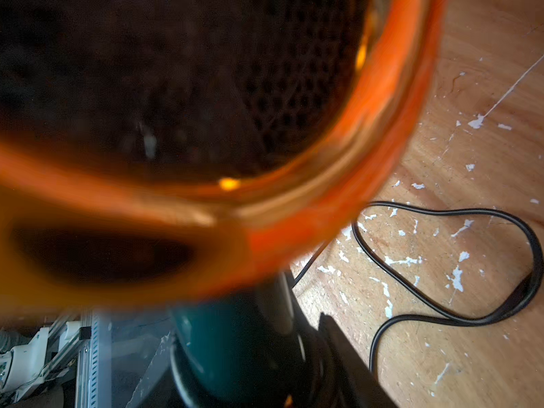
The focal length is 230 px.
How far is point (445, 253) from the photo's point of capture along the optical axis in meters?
0.22

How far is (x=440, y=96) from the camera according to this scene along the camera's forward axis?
25.3cm

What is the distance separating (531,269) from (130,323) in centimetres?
61.5

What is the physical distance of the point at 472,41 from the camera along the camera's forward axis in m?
0.25

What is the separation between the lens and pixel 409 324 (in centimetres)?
22.0

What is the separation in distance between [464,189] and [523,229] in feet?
0.16

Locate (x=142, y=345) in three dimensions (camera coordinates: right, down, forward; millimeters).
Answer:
(-48, 49, 84)

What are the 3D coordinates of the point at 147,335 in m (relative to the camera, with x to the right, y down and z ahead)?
(-0.048, 0.047, 0.087)

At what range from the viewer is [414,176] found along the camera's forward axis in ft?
0.82

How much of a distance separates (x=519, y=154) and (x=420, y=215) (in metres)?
0.09

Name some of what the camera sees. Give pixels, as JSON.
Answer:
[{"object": "hair dryer", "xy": [177, 105]}]

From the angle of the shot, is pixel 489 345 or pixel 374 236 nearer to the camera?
pixel 489 345

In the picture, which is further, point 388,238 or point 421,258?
point 388,238

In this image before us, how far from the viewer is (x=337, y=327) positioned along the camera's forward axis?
7.3 cm

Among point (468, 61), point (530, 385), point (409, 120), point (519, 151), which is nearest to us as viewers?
point (409, 120)

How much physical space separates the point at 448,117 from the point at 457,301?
171 millimetres

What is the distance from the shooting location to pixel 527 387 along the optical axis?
174 millimetres

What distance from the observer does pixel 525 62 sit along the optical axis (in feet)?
0.72
